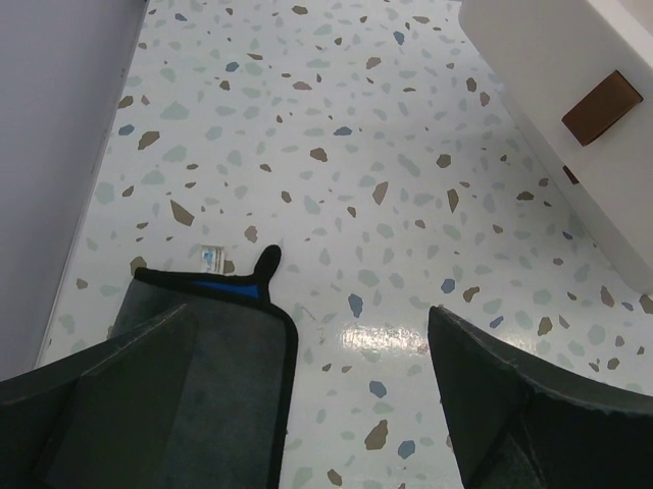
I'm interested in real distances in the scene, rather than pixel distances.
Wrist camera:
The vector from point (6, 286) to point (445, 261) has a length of 37.2 centimeters.
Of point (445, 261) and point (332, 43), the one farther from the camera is point (332, 43).
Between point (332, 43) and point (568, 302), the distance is 37.7 centimeters.
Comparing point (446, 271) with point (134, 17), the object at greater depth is point (134, 17).
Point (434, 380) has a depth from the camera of 34.1 centimeters.
